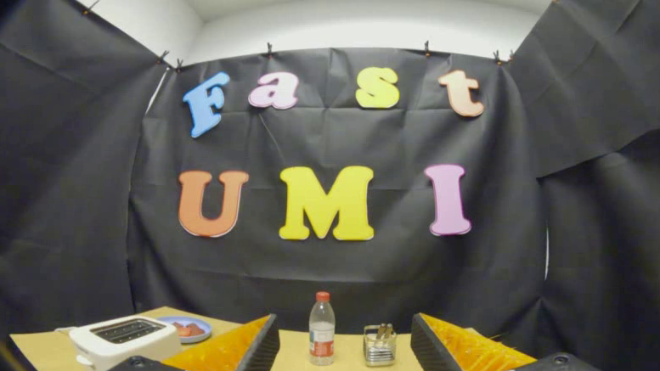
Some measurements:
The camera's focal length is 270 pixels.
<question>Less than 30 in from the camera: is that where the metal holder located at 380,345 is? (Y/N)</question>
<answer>Y</answer>
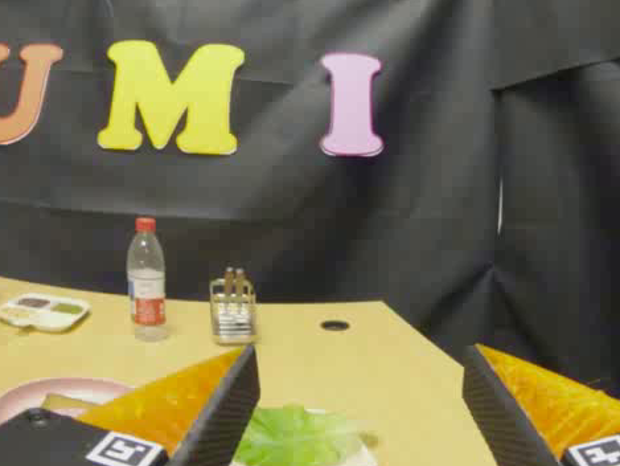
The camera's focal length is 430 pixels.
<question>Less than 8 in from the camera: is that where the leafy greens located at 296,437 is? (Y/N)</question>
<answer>N</answer>
